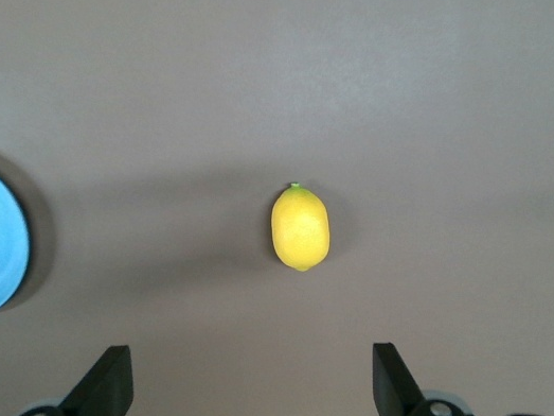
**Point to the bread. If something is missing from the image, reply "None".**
None

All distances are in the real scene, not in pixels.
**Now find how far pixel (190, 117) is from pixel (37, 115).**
around 16.7 cm

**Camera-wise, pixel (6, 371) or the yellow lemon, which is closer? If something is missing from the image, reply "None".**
the yellow lemon

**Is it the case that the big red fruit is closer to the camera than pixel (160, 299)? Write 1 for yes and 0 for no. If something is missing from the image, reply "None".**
None

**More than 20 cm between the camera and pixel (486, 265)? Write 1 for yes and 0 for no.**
1

